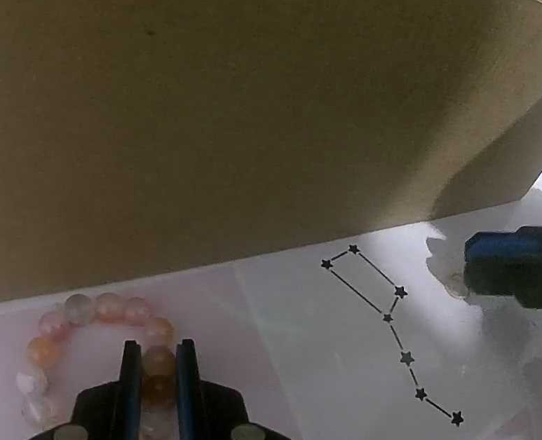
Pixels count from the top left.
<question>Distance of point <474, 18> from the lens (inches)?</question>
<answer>About 3.8 inches.</answer>
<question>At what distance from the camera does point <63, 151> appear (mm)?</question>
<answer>About 85 millimetres.</answer>
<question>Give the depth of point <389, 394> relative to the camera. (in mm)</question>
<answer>About 134 millimetres.</answer>
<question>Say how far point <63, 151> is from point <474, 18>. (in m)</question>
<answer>About 0.109 metres.</answer>
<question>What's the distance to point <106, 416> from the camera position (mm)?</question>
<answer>About 78 millimetres.</answer>
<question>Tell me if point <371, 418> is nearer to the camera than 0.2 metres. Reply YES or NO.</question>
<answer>YES.</answer>
